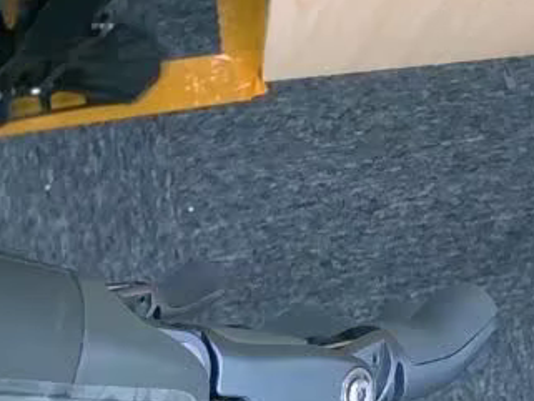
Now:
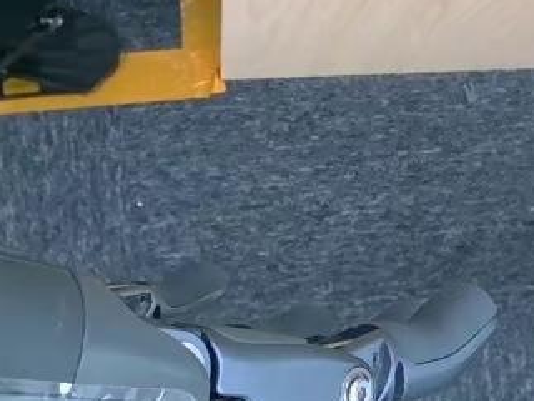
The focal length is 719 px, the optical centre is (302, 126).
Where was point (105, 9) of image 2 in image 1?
[145, 19]
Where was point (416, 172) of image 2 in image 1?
[462, 161]
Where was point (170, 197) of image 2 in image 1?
[220, 200]
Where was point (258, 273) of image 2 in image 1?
[312, 271]
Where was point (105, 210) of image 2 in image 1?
[157, 217]
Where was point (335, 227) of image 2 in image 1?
[385, 220]
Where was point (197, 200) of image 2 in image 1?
[246, 202]
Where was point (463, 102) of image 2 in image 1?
[502, 89]
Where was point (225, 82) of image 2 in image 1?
[266, 84]
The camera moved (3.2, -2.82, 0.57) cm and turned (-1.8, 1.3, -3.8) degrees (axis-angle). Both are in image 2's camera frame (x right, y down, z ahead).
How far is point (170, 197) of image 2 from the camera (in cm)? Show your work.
Same point in image 1: (220, 200)
Lens distortion: small
With the camera's turn undone = (220, 200) rotated by (1.8, -1.3, 3.8) degrees = (200, 171)
Disparity in x = 200 − 170 = 30 px
Pixels from centre = 200 − 302 = -102 px
Depth = (focal length × move right − pixels from centre × move ahead) ÷ disparity = (719 × 3.2 − (-102) × 0.57) ÷ 30 = (2300.8 − (-58.14)) ÷ 30 = 2358.94 ÷ 30 = 78.6 cm
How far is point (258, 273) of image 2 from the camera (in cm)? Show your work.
Same point in image 1: (312, 271)
Lens distortion: small
With the camera's turn undone = (312, 271) rotated by (1.8, -1.3, 3.8) degrees = (287, 247)
Disparity in x = 287 − 258 = 29 px
Pixels from centre = 287 − 302 = -15 px
Depth = (focal length × move right − pixels from centre × move ahead) ÷ disparity = (719 × 3.2 − (-15) × 0.57) ÷ 29 = (2300.8 − (-8.55)) ÷ 29 = 2309.35 ÷ 29 = 79.6 cm
